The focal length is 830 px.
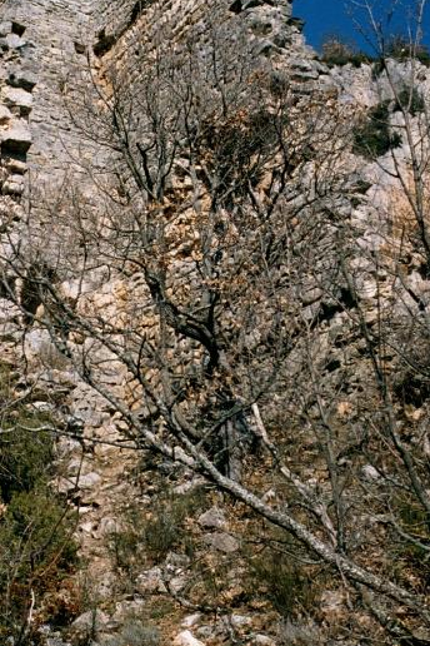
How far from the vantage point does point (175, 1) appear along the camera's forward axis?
1193cm

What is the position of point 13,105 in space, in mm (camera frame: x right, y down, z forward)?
(-2071, -2229, 8395)

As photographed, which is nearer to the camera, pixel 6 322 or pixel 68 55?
pixel 6 322

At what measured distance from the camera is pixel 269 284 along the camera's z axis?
238 inches

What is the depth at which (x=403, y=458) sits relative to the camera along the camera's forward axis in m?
4.00

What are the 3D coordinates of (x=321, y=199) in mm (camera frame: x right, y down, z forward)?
(1053, -1229, 8430)

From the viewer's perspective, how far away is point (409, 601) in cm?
402

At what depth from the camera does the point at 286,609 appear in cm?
606

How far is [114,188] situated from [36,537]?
3949mm

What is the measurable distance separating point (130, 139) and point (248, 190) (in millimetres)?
1572

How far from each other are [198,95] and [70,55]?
6362 millimetres

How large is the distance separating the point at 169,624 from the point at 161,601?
34cm

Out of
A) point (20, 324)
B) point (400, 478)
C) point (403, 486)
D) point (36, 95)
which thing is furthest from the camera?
point (36, 95)

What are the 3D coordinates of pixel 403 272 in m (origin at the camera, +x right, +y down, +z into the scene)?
(1.67, -0.46, 7.64)

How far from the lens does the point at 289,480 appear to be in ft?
14.9

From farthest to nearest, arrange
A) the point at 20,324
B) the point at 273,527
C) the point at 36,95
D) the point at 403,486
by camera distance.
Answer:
the point at 36,95, the point at 20,324, the point at 273,527, the point at 403,486

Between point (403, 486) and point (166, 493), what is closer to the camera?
point (403, 486)

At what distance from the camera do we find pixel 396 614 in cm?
483

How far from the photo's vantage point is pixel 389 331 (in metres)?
6.43

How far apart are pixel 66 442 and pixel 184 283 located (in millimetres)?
2082

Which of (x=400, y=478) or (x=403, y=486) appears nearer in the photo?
(x=403, y=486)

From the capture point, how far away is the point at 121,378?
10031mm

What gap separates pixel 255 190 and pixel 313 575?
4304 millimetres
